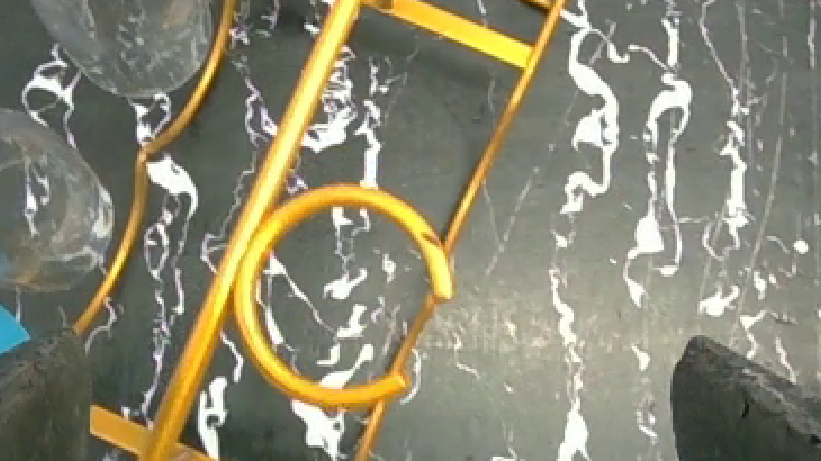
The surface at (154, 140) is 0 millimeters above the work surface.
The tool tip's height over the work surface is 338 millimeters.
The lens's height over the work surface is 488 millimeters.
